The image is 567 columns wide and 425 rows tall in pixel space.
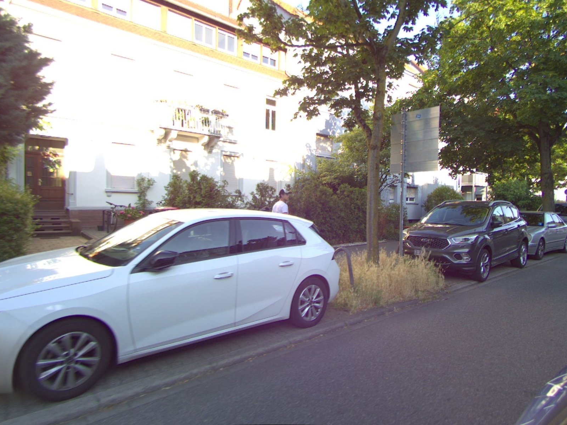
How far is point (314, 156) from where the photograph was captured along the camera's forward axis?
21.7 meters

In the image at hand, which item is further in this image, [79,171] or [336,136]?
[336,136]

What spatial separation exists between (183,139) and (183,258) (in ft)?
41.1

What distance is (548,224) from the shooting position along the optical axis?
1117 centimetres

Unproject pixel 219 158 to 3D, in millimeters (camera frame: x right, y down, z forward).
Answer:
(-3184, -2596, 17495)

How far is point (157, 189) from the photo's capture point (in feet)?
51.1

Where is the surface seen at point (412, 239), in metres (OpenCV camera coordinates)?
(2.61, 0.53, 7.21)

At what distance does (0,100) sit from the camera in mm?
5842

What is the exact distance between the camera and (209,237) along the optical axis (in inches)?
177

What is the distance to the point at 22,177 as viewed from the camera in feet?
40.7

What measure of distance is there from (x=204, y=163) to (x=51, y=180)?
20.9 ft

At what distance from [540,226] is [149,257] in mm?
11496

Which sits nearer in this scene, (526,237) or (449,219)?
(449,219)

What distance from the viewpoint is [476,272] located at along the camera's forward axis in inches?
293

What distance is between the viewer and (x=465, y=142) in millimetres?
15616

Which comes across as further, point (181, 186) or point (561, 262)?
point (181, 186)

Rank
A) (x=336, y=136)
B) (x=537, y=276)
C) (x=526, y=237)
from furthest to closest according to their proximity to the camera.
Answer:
(x=336, y=136)
(x=526, y=237)
(x=537, y=276)

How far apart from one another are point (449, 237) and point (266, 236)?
4.49 metres

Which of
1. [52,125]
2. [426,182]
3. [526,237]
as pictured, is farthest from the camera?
[426,182]

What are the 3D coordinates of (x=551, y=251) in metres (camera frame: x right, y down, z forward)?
(9.11, 1.29, 12.20)

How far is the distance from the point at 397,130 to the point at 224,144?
38.6 feet

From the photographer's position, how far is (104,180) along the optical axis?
14.1 metres

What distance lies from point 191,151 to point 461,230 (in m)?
12.7
